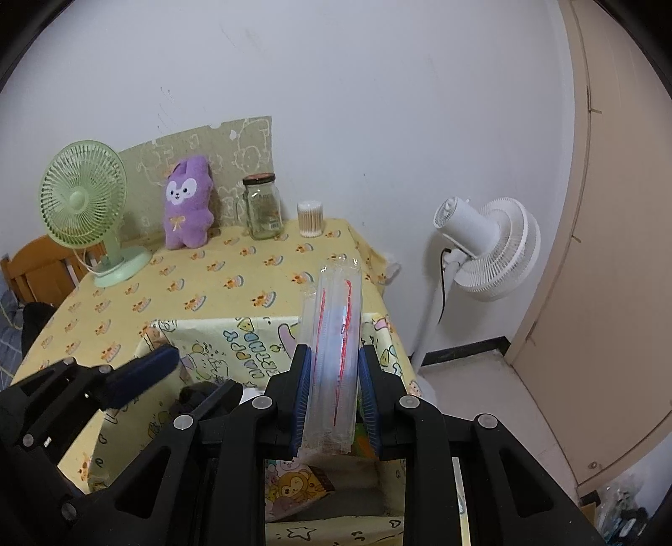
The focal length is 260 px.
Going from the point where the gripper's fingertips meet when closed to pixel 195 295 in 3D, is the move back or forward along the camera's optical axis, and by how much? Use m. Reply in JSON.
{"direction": "forward", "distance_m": 0.256}

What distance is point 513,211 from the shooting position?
50.6 cm

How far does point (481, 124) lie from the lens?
54.3cm

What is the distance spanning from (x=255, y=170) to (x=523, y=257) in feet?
2.16

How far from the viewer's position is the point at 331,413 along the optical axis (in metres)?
0.11

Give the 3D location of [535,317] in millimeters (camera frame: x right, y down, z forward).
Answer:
(908, 132, 900)

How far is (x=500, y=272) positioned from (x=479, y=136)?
41.2 centimetres

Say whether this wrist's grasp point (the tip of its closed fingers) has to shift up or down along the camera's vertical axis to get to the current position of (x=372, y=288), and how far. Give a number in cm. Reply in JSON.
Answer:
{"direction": "up", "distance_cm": 3.6}

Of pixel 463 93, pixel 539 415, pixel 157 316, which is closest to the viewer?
pixel 157 316

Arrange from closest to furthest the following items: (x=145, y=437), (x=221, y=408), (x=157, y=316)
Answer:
(x=221, y=408) → (x=145, y=437) → (x=157, y=316)

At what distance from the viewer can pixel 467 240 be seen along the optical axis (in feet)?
1.80

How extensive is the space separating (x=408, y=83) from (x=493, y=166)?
14.18 inches

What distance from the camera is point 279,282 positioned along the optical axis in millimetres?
411

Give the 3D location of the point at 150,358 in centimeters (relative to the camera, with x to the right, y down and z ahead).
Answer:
(-9.8, 3.8, 11.0)

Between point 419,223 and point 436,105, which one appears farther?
point 419,223

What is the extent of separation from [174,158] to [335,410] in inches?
27.13

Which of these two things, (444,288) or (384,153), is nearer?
(384,153)

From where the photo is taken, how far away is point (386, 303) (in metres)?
0.86

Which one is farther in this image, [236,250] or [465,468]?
[236,250]

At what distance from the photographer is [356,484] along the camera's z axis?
0.15 metres

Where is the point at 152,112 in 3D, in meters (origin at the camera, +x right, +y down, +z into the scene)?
(-0.462, -0.447, 0.420)

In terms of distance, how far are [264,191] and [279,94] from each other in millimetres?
255

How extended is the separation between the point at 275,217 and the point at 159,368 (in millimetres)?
468

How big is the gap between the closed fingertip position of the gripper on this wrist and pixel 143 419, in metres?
0.15

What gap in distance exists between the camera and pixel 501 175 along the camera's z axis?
2.083 feet

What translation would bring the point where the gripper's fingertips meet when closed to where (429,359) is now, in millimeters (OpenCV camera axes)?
(436, 291, 973)

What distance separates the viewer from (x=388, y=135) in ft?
1.83
